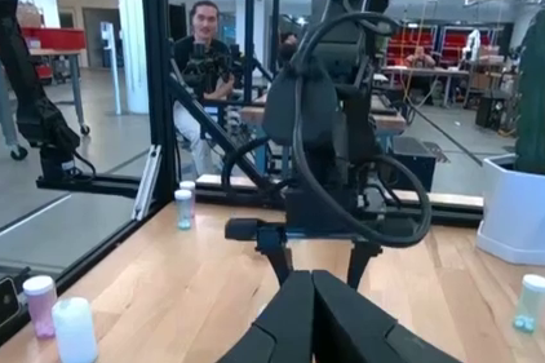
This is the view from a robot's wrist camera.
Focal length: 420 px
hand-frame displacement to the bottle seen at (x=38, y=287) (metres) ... 0.247 left, 0.153 down, 0.269 forward
